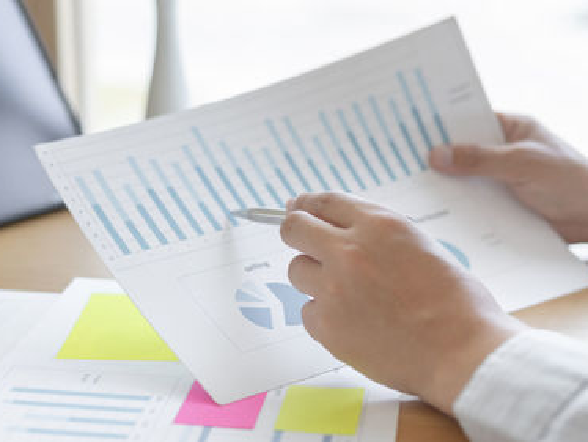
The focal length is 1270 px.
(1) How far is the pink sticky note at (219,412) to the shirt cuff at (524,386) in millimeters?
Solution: About 192 millimetres
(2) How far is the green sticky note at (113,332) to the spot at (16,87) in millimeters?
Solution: About 291 millimetres
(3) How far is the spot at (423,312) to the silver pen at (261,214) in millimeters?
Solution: About 162 millimetres
